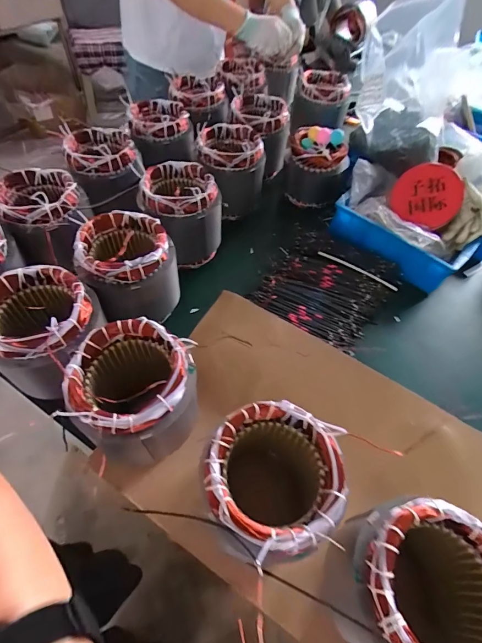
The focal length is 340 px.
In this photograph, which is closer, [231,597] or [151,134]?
[151,134]

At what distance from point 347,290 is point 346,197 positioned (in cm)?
23.3

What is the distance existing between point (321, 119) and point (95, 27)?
2.06m

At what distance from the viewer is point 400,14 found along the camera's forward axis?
2.529ft

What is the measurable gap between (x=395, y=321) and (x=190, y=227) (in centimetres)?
44.2

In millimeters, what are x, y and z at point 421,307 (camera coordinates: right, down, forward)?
(378, -29, 714)

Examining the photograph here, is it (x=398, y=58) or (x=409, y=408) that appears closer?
(x=409, y=408)

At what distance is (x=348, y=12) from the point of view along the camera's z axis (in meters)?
1.55

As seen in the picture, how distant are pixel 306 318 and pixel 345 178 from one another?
431 mm

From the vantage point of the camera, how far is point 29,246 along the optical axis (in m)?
0.61

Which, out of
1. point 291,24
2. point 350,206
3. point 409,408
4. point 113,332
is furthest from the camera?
point 291,24

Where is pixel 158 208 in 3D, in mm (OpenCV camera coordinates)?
(-150, -205, 620)

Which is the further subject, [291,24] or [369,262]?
[291,24]

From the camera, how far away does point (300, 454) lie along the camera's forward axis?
1.529 feet

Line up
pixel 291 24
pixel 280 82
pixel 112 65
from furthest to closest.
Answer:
pixel 112 65 → pixel 280 82 → pixel 291 24

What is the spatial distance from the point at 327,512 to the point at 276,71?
1.28 metres

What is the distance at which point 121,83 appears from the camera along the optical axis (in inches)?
91.58

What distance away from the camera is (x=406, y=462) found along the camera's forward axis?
519 mm

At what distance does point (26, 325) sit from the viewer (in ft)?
1.66

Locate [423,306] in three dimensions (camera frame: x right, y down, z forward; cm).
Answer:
(38.4, -3.2, 71.6)

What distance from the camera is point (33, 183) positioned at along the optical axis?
646mm

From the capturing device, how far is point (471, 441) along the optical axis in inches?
19.47

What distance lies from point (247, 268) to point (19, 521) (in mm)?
588
